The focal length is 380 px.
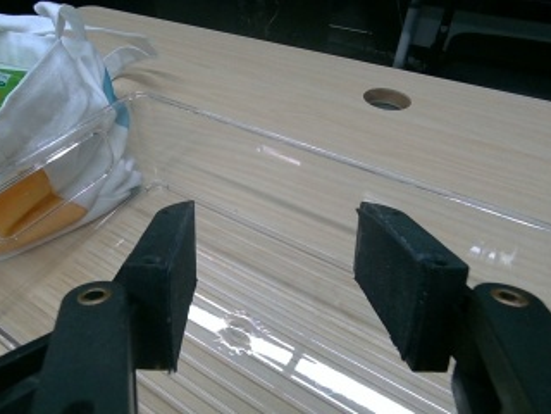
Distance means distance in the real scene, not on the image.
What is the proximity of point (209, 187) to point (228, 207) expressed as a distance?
0.091 ft

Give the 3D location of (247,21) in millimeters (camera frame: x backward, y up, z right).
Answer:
(-1970, 981, -154)

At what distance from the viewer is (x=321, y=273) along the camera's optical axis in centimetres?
23.9

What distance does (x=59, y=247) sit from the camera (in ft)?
0.785

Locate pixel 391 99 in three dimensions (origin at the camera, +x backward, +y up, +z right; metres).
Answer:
(-0.425, 0.119, 0.127)

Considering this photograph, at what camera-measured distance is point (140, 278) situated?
7.0 cm

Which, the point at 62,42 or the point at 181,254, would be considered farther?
the point at 62,42

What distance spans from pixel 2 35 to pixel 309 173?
280 millimetres

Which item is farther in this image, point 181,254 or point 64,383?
point 181,254

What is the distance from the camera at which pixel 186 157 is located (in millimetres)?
319

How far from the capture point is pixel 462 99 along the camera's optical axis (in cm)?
41.8

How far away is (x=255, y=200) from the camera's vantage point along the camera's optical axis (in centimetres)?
28.4

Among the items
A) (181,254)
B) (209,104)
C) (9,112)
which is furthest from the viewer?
(209,104)

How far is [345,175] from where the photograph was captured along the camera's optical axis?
31.3 cm

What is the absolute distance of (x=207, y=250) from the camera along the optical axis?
9.70 inches

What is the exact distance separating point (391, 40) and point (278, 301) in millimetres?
1915

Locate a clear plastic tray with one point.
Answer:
[267, 147]

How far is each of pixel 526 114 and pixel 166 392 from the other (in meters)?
0.418
